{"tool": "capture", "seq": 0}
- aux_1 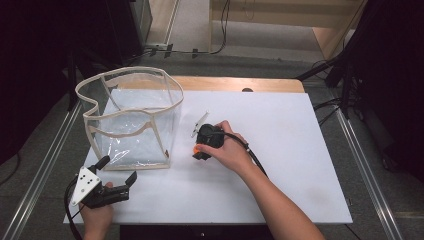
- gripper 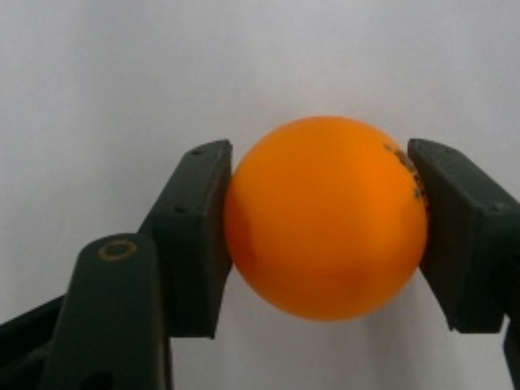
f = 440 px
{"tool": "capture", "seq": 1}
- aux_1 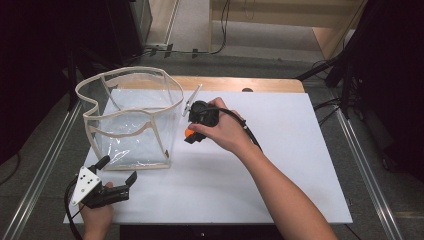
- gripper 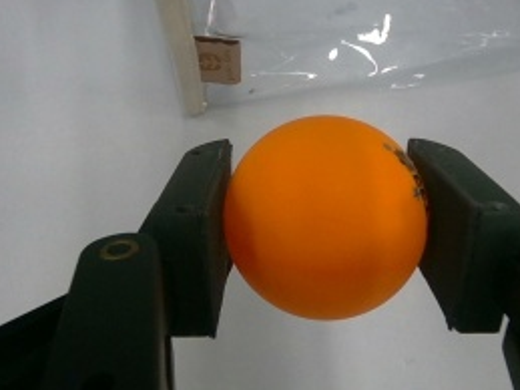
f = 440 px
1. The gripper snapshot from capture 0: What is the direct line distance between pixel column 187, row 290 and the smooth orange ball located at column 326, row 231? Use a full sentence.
The real-world distance between pixel column 187, row 290 and the smooth orange ball located at column 326, row 231 is approximately 2.6 centimeters.
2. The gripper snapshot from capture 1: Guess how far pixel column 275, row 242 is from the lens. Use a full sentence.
Looking through the camera, pixel column 275, row 242 is about 8.2 centimeters away.
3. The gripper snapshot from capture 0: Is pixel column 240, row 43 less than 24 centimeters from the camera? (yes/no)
Yes
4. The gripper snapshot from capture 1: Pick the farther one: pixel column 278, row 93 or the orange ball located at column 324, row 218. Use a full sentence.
Comparing pixel column 278, row 93 with the orange ball located at column 324, row 218, the object at greater depth is pixel column 278, row 93.
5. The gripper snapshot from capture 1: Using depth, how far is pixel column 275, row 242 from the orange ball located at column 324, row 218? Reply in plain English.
Straight-line distance, pixel column 275, row 242 to the orange ball located at column 324, row 218: 1.0 centimeters.
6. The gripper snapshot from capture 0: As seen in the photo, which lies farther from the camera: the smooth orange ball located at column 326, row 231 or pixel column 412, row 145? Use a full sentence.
As for the smooth orange ball located at column 326, row 231 and pixel column 412, row 145, the farther away is pixel column 412, row 145.
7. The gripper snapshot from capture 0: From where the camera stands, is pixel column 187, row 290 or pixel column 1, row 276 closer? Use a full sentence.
Between pixel column 187, row 290 and pixel column 1, row 276, the one closer to the camera is pixel column 187, row 290.
